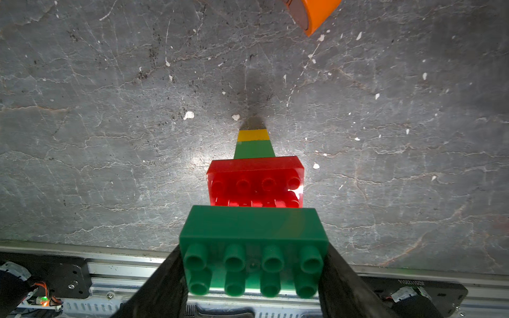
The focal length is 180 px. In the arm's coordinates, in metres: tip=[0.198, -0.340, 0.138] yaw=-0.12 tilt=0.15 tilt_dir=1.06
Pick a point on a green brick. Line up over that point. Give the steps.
Green brick: at (260, 248)
Spot straight below the gripper: (254, 253)
Error right in the picture ≈ 0.002 m
Error up in the picture ≈ 0.018 m
Picture right, in the arm's axes = (cos(yaw), sin(yaw)) = (cos(-0.12), sin(-0.12)) = (0.993, -0.120)
Picture up, in the arm's axes = (-sin(yaw), cos(yaw)) = (0.120, 0.993)
Move = error right × picture right + error up × picture up = 0.002 × (0.993, -0.120) + 0.018 × (0.120, 0.993) = (0.004, 0.018) m
Goal = tip + move = (0.198, -0.340) + (0.004, 0.018) = (0.202, -0.322) m
Distance to move = √(0.004² + 0.018²) = 0.018 m
Lined up to begin with (within 0.02 m)? 0.018 < 0.02, so yes
